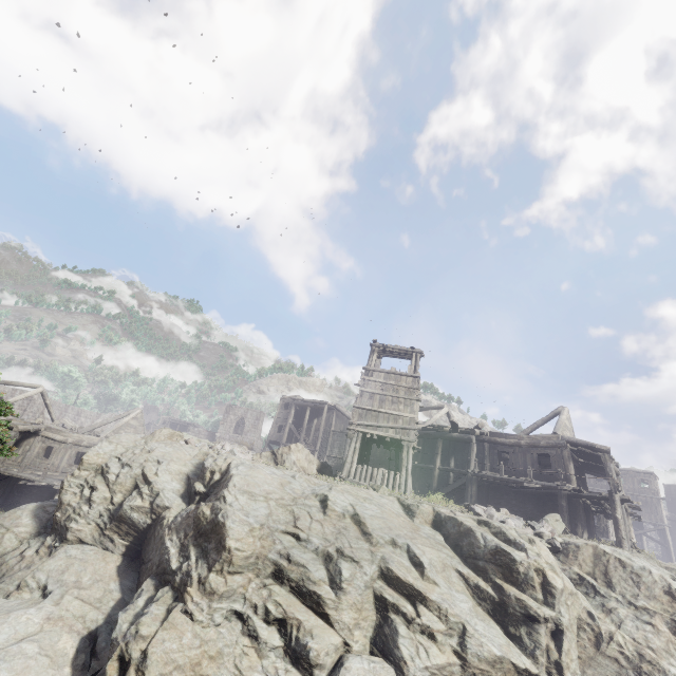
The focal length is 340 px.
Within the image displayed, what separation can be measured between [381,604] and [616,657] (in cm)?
682

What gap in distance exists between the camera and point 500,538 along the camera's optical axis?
10.8m

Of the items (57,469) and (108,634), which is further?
(57,469)

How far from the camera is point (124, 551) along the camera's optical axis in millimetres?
11562

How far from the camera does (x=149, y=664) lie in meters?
7.04

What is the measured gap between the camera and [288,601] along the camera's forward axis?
8547mm

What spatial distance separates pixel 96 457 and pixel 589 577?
60.8 ft

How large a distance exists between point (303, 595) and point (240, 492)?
3167 mm

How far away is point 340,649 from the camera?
26.9 feet

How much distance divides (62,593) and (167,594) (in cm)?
394

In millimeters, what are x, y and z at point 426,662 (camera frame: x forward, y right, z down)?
(7980, 2082, 7669)

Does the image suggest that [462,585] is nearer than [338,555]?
No

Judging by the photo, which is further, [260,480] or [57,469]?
[57,469]

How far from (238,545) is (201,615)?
1525 millimetres

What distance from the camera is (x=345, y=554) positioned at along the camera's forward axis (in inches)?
363

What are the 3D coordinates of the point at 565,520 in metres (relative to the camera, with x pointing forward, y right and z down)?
(17.42, 11.73, 9.39)

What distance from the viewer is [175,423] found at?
74.9m

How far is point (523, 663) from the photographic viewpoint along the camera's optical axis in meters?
8.68

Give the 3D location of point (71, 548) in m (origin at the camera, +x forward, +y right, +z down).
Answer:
(11.49, -9.07, 7.16)

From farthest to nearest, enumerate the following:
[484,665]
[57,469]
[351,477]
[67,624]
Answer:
1. [57,469]
2. [351,477]
3. [67,624]
4. [484,665]

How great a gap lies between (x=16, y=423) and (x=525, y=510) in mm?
35677

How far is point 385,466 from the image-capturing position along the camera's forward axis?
90.9ft

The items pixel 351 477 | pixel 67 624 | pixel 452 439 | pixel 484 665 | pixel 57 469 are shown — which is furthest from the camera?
pixel 57 469
